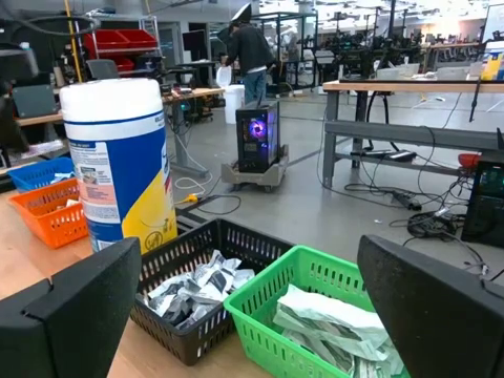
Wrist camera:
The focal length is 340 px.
<question>Q: lateral offset of the green bin located at (317, 272) from the end effector's fingertips.</question>
<answer>0.084 m to the right</answer>
<question>what depth is the orange bin located at (57, 222) at</question>
<answer>Roughly 0.442 m</answer>
<question>Determine the left-right offset of the orange bin located at (57, 222) from the fingertips.</question>
<answer>0.219 m to the left</answer>
<question>Along the gripper's forward direction, how far do the fingertips have left to the green bin located at (317, 272)?</question>
<answer>Roughly 0.174 m</answer>
<question>Which one, up or down in the camera frame, makes the tool point straight at the green bin located at (317, 272)?</question>
<answer>Down</answer>
